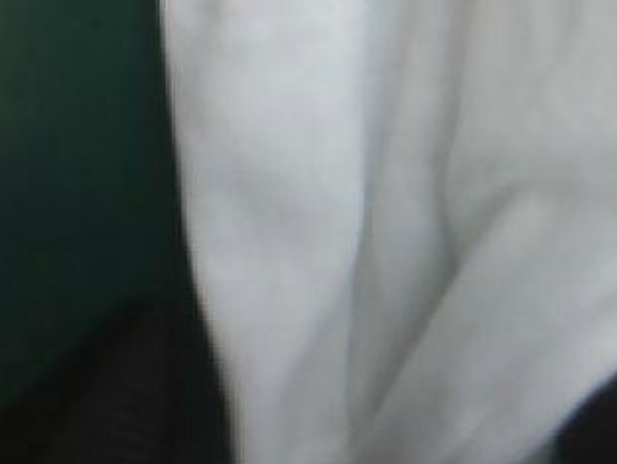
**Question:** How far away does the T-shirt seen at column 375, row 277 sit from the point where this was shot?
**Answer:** Close to 0.119 m.

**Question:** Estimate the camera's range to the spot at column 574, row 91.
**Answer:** 0.111 m, roughly.

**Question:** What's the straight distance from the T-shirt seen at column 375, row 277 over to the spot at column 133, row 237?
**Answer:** Somewhere around 0.031 m.

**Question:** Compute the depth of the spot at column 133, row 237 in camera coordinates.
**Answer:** Depth: 0.125 m.

